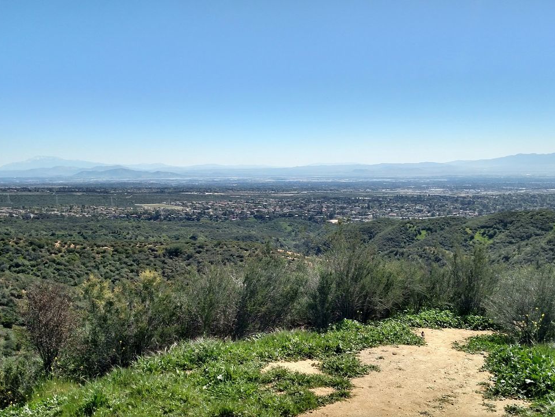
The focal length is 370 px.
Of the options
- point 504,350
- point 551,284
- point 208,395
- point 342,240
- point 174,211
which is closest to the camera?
point 208,395

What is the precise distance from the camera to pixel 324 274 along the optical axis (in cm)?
1062

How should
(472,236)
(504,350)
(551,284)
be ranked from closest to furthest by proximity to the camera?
(504,350), (551,284), (472,236)

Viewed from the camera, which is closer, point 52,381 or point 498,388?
point 498,388

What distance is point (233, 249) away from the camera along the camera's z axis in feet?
101

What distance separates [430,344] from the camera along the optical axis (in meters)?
8.09

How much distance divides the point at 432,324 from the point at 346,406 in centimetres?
609

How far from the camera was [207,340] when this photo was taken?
24.5 feet

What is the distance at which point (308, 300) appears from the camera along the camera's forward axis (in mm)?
10592

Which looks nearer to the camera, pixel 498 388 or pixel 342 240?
pixel 498 388

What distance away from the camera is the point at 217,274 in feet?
32.4

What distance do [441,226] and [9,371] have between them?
42.2 meters

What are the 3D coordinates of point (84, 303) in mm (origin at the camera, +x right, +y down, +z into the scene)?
(-4400, 2189, 8912)

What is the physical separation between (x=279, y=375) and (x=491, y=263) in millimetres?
11215

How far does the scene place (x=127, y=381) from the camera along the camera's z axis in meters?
5.65

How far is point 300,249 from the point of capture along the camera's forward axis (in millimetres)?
16326

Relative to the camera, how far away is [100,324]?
25.9 feet

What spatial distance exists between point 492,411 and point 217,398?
3608 mm

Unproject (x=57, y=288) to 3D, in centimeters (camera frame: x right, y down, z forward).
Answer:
(-550, 202, 984)

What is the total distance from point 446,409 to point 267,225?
5781 centimetres

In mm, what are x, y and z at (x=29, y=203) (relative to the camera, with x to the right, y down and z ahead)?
(-49567, -927, 79058)

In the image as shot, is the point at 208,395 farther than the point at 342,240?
No

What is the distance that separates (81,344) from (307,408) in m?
5.55
